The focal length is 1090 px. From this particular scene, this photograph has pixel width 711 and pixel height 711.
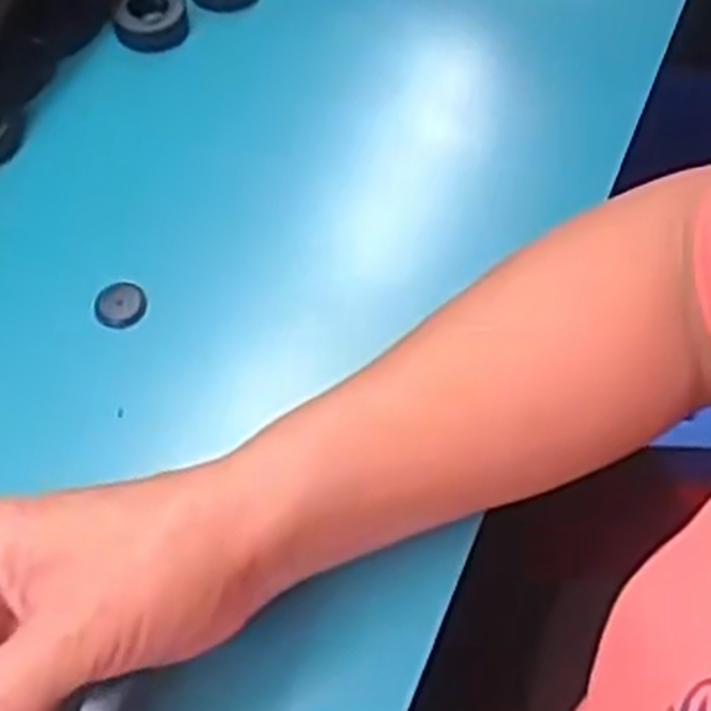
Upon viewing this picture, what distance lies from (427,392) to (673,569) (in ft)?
0.30

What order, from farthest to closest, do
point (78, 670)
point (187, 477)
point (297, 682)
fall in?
point (297, 682) → point (187, 477) → point (78, 670)

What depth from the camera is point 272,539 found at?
33.8 cm

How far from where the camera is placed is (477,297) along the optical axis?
15.36 inches

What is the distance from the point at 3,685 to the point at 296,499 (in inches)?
3.78

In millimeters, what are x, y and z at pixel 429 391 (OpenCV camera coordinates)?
(24, 11, 360)

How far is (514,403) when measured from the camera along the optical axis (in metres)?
0.36

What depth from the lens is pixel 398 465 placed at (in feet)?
1.15

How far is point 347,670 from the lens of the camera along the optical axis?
1.286 ft

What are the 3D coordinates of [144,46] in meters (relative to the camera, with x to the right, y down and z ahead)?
(-0.109, -0.159, 0.550)

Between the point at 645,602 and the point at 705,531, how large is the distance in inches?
1.09

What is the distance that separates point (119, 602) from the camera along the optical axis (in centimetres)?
31.3

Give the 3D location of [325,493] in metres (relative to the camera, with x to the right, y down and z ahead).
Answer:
(-0.009, 0.043, 0.344)

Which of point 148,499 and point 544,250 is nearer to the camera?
point 148,499

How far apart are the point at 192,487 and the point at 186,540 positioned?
0.02 meters

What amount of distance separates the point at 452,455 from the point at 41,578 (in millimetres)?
133

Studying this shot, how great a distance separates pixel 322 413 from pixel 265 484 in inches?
1.31

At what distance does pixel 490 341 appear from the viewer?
373 millimetres

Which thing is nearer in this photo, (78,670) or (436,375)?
(78,670)

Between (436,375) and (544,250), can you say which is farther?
(544,250)

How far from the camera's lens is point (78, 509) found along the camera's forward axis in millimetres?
327

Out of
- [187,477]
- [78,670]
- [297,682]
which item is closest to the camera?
[78,670]

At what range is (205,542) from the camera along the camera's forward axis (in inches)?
12.82
